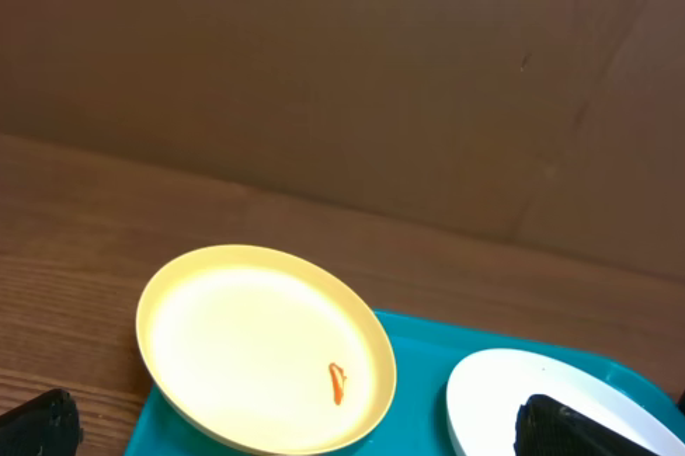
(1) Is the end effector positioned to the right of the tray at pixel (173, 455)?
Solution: yes
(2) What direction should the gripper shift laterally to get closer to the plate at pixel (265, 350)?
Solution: left
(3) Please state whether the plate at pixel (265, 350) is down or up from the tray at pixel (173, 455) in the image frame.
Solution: up
